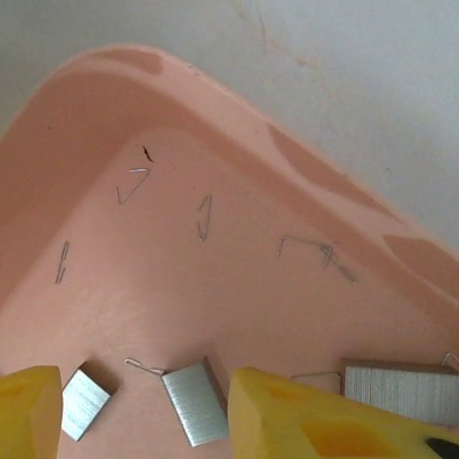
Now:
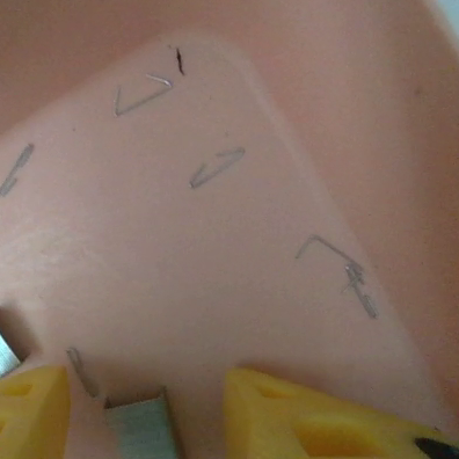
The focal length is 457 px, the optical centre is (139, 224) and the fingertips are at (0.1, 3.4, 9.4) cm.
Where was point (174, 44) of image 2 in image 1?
[139, 143]
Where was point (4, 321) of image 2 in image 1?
[91, 370]
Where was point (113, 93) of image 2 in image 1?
[112, 191]
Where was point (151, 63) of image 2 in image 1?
[129, 162]
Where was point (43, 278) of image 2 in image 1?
[107, 331]
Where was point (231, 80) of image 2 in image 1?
[184, 151]
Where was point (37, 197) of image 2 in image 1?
[84, 275]
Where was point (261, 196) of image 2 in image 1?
[236, 220]
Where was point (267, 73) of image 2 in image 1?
[206, 137]
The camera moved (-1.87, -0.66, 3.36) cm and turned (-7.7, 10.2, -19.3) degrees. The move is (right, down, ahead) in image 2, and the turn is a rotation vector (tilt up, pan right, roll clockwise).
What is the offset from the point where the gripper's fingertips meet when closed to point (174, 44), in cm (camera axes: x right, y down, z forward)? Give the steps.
In image 1: (139, 143)
Lens distortion: small
Corrected for the turn = (139, 143) rotated by (7.7, -10.2, 19.3) degrees = (96, 68)
Disparity in x = 96 - 174 = -78 px
Pixels from centre = 96 - 139 = -43 px
Depth = (focal length · move right - pixels from centre · move ahead) / disparity = (457 · (-1.87) - (-43) · 3.36) / (-78) = (-854.59 - (-144.48)) / (-78) = -710.11 / (-78) = 9.1 cm
Right of the camera = (x - centre x) · depth / focal length = (174 - 139) · 9.1 / 457 = 0.7 cm
Down from the camera = (y - centre y) · depth / focal length = (44 - 224) · 9.1 / 457 = -3.6 cm
Offset = (right, down, depth) - fingertips = (0.7, -3.6, 9.1) - (0.1, 3.4, 9.4) = (0.6, -7.0, -0.3) cm
If I closed now, would that point be between the fingertips? no
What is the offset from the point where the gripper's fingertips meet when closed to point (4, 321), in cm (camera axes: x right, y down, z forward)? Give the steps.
In image 1: (91, 370)
Lens distortion: small
Corrected for the turn = (91, 370) rotated by (7.7, -10.2, 19.3) degrees = (-26, 273)
Disparity in y = 273 - 321 = -48 px
Pixels from centre = 273 - 224 = 49 px
Depth = (focal length · move down - pixels from centre · move ahead) / disparity = (457 · (-0.66) - 49 · 3.36) / (-48) = (-301.62 - 164.64) / (-48) = -466.26 / (-48) = 9.7 cm
Right of the camera = (x - centre x) · depth / focal length = (4 - 139) · 9.7 / 457 = -2.9 cm
Down from the camera = (y - centre y) · depth / focal length = (321 - 224) · 9.7 / 457 = 2.1 cm
Offset = (right, down, depth) - fingertips = (-2.9, 2.1, 9.7) - (0.1, 3.4, 9.4) = (-3.0, -1.3, 0.3) cm
If I closed now, would that point be between the fingertips? maybe
